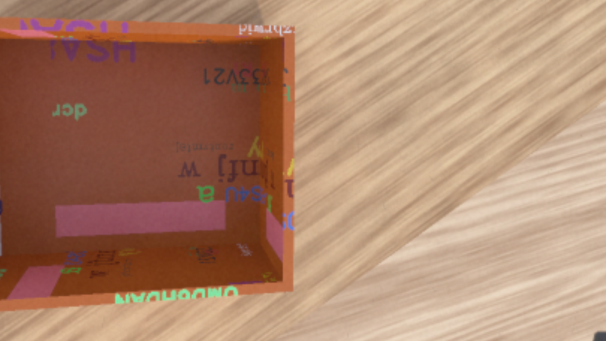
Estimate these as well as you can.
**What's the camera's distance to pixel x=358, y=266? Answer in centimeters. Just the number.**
35.9

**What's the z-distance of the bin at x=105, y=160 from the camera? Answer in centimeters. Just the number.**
32.3

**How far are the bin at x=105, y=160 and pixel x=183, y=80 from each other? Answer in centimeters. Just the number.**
5.3

